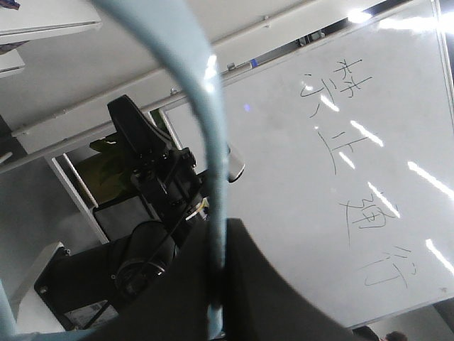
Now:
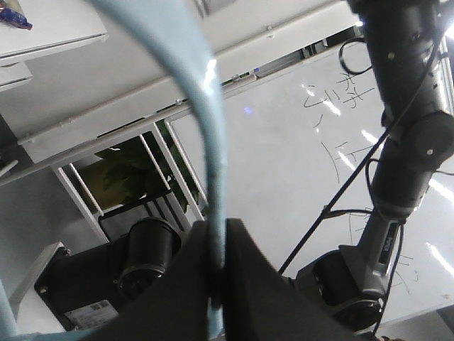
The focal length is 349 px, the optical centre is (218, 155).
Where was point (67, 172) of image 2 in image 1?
[61, 164]
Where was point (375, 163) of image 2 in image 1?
moved
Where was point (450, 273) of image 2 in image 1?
[448, 265]
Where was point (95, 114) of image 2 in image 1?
[90, 105]
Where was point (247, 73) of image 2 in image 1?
[244, 63]
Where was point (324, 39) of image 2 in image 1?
[321, 29]
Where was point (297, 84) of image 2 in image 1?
[293, 73]
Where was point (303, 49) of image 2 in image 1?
[300, 38]
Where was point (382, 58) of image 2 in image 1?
moved
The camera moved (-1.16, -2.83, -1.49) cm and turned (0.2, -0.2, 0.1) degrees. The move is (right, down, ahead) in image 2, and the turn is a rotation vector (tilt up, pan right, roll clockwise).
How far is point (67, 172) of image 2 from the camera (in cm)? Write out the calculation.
Match in image 1: (61, 164)
Lens distortion: small
Without the rotation = (61, 164) rotated by (-0.2, 0.2, -0.1) degrees = (62, 165)
Parallax in y = 165 - 172 = -7 px, too small to triangulate
Depth ~ 128.5 cm
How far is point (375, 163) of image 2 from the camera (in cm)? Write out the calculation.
Match in image 1: it moved, so can't triangulate
Depth ~ 45.2 cm
